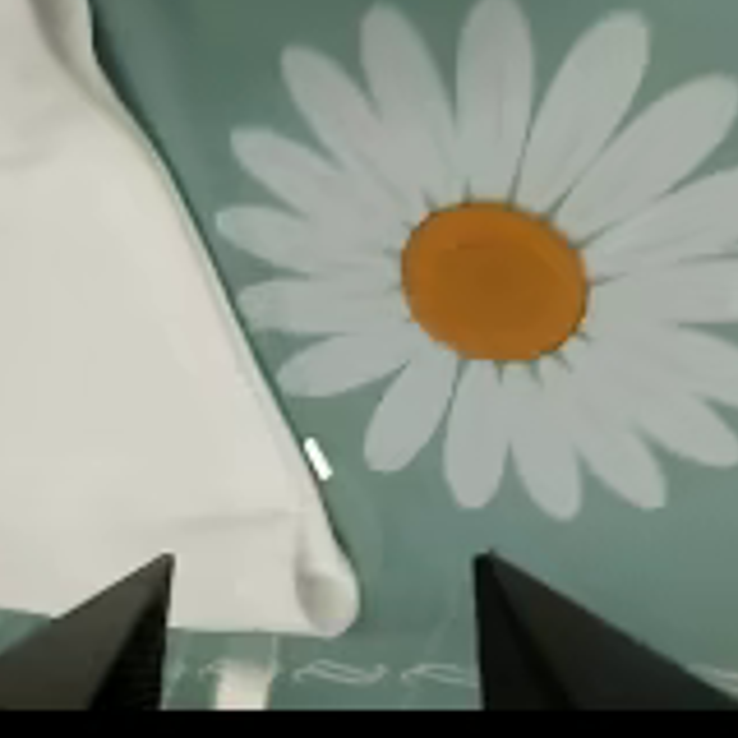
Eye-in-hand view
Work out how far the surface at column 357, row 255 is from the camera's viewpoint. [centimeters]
22.6 centimeters
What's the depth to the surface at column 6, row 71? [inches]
9.0 inches
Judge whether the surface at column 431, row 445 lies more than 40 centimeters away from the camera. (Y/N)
N
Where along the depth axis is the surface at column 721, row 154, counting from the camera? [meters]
0.191 meters
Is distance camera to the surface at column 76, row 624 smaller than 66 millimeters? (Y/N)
N
